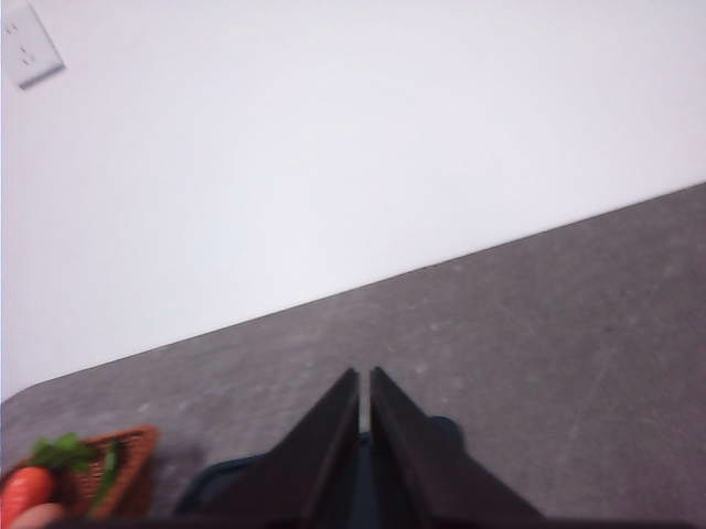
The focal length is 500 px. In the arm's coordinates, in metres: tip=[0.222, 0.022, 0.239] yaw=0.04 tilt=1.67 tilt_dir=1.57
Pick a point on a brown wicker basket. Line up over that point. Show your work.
Brown wicker basket: at (128, 496)
Spot straight below the gripper: below the picture
Error right in the picture ≈ -0.289 m
Error up in the picture ≈ 0.264 m
Picture right, in the arm's axes = (cos(yaw), sin(yaw)) = (cos(0.04), sin(0.04)) = (0.999, 0.040)
Picture up, in the arm's axes = (-sin(yaw), cos(yaw)) = (-0.040, 0.999)
Move = error right * picture right + error up * picture up = -0.289 * (0.999, 0.040) + 0.264 * (-0.040, 0.999) = (-0.299, 0.252) m
New position = tip + move = (0.222, 0.022) + (-0.299, 0.252) = (-0.077, 0.274) m
Length of the move = sqrt((-0.299)^2 + 0.252^2) = 0.391 m
Already lined up (within 0.02 m)? 0.391 >= 0.02, so no
